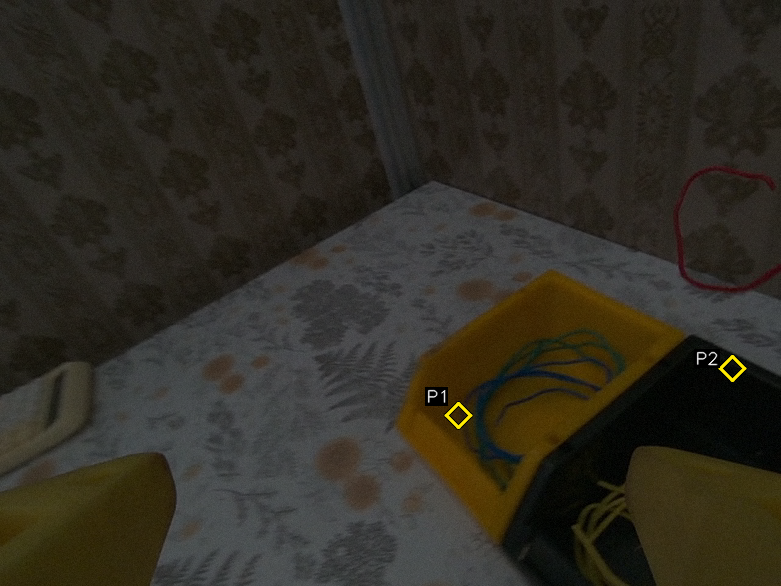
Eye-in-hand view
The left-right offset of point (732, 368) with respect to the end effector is 8.2 inches right.
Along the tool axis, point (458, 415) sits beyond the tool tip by 9.5 inches.
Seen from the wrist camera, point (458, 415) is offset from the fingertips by 2.1 inches right.
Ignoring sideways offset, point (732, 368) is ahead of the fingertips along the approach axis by 6.7 inches.
